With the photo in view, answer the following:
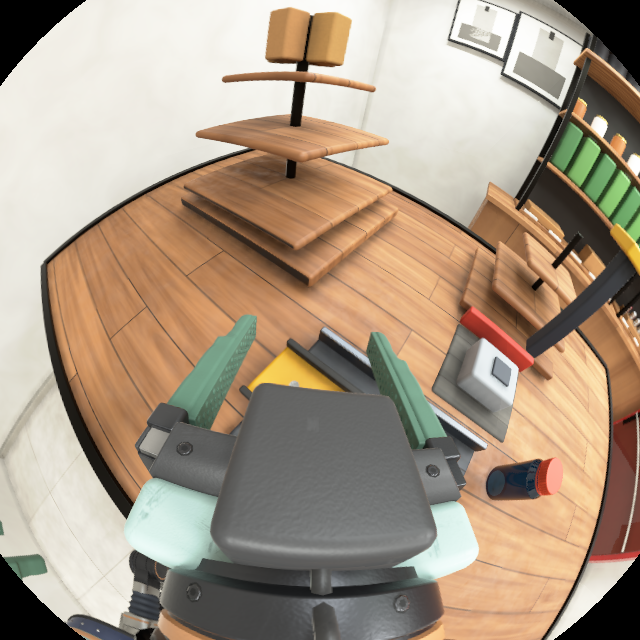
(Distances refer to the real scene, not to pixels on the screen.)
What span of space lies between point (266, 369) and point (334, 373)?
9.7 cm

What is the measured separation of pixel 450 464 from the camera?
6.5cm

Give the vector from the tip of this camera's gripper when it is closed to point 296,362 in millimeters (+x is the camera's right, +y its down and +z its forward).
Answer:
(-29, 52, 174)

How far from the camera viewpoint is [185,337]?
0.39 meters

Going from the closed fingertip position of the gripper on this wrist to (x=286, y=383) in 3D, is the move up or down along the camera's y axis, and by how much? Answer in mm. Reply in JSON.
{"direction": "down", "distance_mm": 78}

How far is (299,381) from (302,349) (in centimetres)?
4.6

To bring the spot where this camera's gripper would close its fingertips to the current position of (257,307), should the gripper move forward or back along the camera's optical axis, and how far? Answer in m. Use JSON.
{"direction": "forward", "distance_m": 0.274}

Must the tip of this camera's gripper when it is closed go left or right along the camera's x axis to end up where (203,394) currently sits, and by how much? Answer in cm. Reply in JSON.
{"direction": "left", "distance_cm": 4.1}

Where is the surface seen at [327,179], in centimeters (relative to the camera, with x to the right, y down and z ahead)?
(2.1, -39.0, 58.5)

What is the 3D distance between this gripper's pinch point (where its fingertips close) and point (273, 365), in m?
0.19

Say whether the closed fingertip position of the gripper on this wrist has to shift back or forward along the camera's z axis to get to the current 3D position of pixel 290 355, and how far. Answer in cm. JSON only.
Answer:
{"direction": "forward", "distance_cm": 17.9}

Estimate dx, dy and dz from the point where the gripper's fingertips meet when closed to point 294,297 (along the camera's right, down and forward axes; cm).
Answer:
(-4.5, -5.4, 29.9)

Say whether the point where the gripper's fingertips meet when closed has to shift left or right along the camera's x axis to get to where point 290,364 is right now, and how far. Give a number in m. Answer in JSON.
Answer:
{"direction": "left", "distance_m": 0.038}

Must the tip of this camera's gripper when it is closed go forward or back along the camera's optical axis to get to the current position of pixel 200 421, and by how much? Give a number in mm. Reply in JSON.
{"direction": "back", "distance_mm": 95}

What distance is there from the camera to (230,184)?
51.8 cm

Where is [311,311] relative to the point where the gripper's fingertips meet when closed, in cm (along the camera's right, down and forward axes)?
(-1.1, -2.6, 28.6)

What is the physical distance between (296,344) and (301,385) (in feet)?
0.19

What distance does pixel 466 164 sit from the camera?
1715 millimetres

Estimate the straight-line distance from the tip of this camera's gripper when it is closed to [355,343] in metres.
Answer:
0.27

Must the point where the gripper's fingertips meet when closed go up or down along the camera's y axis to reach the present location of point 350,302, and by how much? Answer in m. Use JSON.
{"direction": "up", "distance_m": 0.045}
